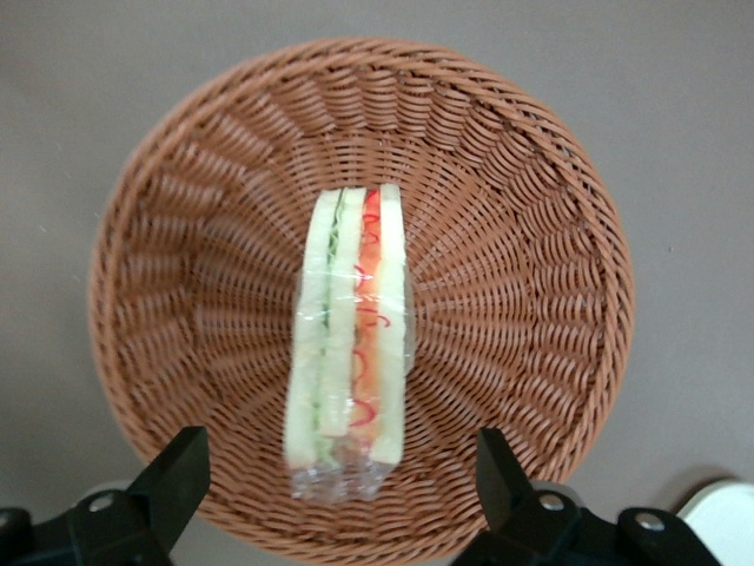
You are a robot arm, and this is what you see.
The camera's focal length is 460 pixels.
what's the in-plane offset to the basket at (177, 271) from the tool tip's line
[A] 11.1cm to the left, then 4.3cm down
[B] 11.1cm to the left, then 4.3cm up
[C] 11.1cm to the right, then 4.3cm down
[D] 11.1cm to the right, then 4.3cm up
Answer: B
find the forward offset of the sandwich from the fingertips along the approach axis
[A] 4.2cm
[B] 2.1cm
Answer: A
Sighting down the gripper, is the sandwich within 4.8cm of that line?
[A] Yes
[B] No
Answer: A
The basket — how far ahead of the fingertips along the approach axis?
[A] 8.0cm
[B] 12.3cm
Answer: B
